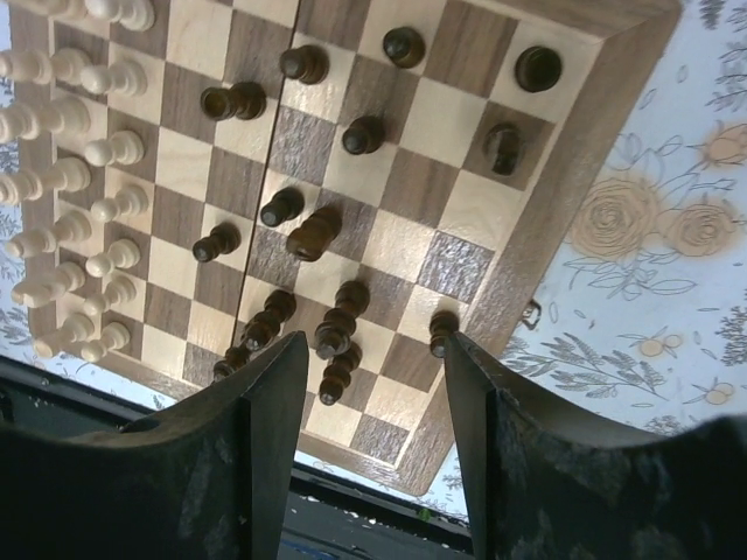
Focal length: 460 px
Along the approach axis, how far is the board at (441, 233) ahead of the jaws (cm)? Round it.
8cm.

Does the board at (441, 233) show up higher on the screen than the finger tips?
Yes.

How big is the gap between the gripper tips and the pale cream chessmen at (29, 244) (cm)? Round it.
20cm.

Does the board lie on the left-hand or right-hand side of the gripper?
Right.

